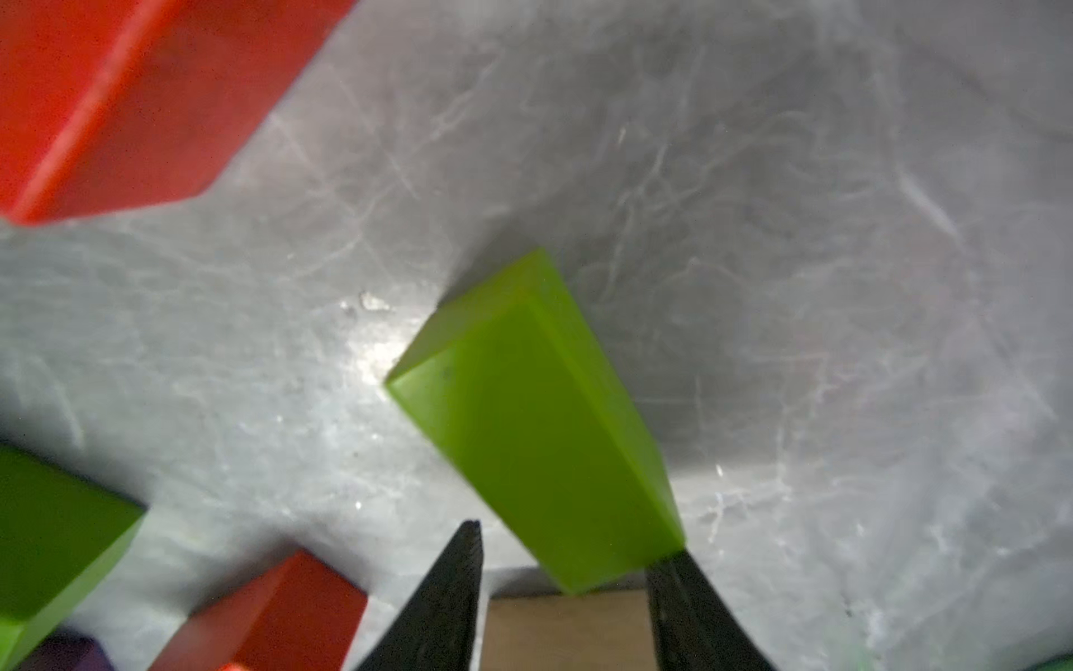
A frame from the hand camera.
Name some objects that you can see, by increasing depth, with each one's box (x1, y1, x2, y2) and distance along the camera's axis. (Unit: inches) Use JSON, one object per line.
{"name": "red block", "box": [149, 551, 367, 671], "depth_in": 4.2}
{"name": "tan wooden block", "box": [480, 590, 658, 671], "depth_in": 4.6}

